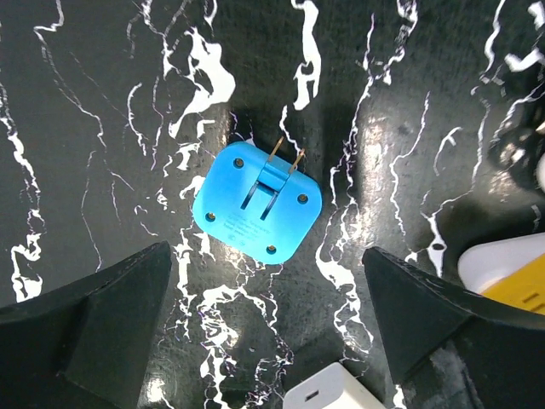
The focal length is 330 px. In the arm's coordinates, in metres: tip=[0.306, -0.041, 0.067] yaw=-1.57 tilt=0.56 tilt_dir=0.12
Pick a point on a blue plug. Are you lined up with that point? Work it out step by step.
Blue plug: pixel (256, 204)
Spot straight below the gripper: (275, 220)
Offset right in the picture ≈ -0.011 m
Offset up in the picture ≈ 0.009 m
Picture right, in the arm's axes = (cos(yaw), sin(yaw)) = (cos(-1.57), sin(-1.57)) = (0.001, -1.000)
Picture up, in the arm's axes = (-sin(yaw), cos(yaw)) = (1.000, 0.001)
Move = offset right × picture right + offset up × picture up = -0.011 × (0.001, -1.000) + 0.009 × (1.000, 0.001) = (0.009, 0.011) m
New position = tip + move = (0.306, -0.041) + (0.009, 0.011) = (0.315, -0.030) m
Length of the move = √(0.009² + 0.011²) = 0.014 m
Lined up (within 0.02 m)? 0.014 < 0.02, so yes
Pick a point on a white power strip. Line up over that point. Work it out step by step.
White power strip: pixel (332, 389)
Spot straight below the gripper: (275, 220)
Offset right in the picture ≈ 0.040 m
Offset up in the picture ≈ -0.116 m
Picture right, in the arm's axes = (cos(yaw), sin(yaw)) = (cos(-1.57), sin(-1.57)) = (0.001, -1.000)
Picture up, in the arm's axes = (-sin(yaw), cos(yaw)) = (1.000, 0.001)
Move = offset right × picture right + offset up × picture up = 0.040 × (0.001, -1.000) + (-0.116) × (1.000, 0.001) = (-0.116, -0.040) m
New position = tip + move = (0.306, -0.041) + (-0.116, -0.040) = (0.190, -0.081) m
Length of the move = √((-0.116)² + (-0.040)²) = 0.123 m
Lined up before moving (within 0.02 m)? 0.123 ≥ 0.02, so no
